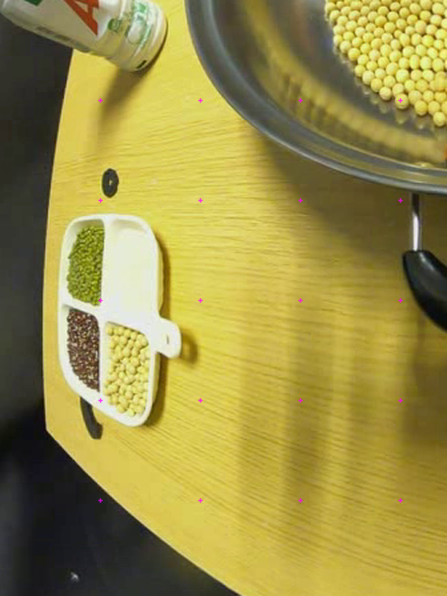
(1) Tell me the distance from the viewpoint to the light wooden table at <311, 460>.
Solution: About 21.3 centimeters.
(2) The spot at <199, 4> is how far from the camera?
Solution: About 16.2 centimeters.
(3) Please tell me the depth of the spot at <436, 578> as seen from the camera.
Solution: About 15.8 centimeters.
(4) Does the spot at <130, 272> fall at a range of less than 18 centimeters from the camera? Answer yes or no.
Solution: No.
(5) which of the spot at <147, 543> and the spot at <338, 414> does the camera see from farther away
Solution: The spot at <147, 543>.
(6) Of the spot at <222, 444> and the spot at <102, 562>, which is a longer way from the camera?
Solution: The spot at <102, 562>.
